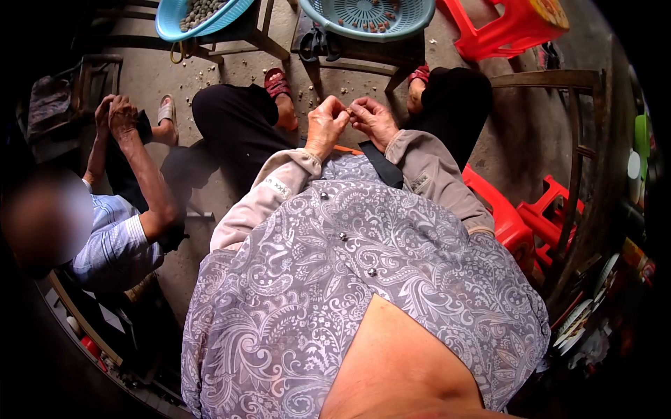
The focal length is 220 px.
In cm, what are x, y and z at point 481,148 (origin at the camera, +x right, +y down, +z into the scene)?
(66.9, -25.7, 77.4)

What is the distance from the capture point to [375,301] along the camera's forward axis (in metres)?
0.183

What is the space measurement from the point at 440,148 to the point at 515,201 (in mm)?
1011

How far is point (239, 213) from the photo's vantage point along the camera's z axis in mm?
325

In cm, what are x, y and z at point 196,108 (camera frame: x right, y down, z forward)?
(-28.4, -20.4, 35.0)

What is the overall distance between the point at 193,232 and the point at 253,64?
0.908 metres

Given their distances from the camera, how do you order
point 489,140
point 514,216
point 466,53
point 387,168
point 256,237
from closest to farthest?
point 256,237
point 387,168
point 514,216
point 466,53
point 489,140

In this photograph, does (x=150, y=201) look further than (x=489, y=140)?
No

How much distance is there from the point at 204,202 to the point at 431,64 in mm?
1215

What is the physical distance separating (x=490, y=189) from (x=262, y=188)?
0.723m

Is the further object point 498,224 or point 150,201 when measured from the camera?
point 498,224

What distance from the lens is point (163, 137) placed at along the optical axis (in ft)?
2.321

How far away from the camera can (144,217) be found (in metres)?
0.372

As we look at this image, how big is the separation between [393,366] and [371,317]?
0.163ft

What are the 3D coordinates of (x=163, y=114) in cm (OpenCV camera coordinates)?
(-79.3, -43.0, 71.2)

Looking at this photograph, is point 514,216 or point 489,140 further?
point 489,140

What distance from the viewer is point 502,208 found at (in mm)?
528

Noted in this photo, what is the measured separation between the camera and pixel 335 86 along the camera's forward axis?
0.728 metres

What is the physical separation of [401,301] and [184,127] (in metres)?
1.117

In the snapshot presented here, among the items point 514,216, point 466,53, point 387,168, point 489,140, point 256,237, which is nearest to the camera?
point 256,237

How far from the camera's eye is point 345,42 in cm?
39.3

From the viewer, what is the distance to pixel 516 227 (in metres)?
0.444

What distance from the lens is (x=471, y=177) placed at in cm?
69.7
